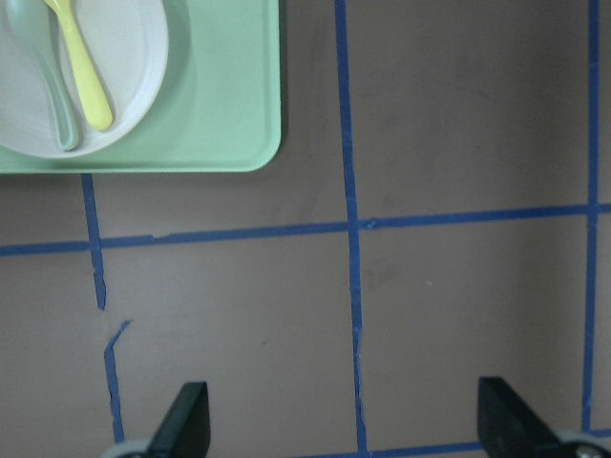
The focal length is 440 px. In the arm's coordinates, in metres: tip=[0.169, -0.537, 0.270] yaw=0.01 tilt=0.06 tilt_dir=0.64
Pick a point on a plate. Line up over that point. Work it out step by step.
Plate: at (124, 32)
Where the gripper would land: (309, 270)
Error right in the image ≈ -0.160 m
Error up in the image ≈ 0.220 m
Image right, in the arm's axes = (cos(yaw), sin(yaw)) = (cos(0.01), sin(0.01)) = (1.000, 0.010)
Image up, in the arm's axes = (-sin(yaw), cos(yaw)) = (-0.010, 1.000)
Move = error right · image right + error up · image up = -0.160 · (1.000, 0.010) + 0.220 · (-0.010, 1.000) = (-0.162, 0.218) m
Goal = tip + move = (0.169, -0.537) + (-0.162, 0.218) = (0.007, -0.319) m
Distance to move = √((-0.162)² + 0.218²) = 0.272 m
Lined up to begin with (within 0.02 m)? 0.272 ≥ 0.02, so no
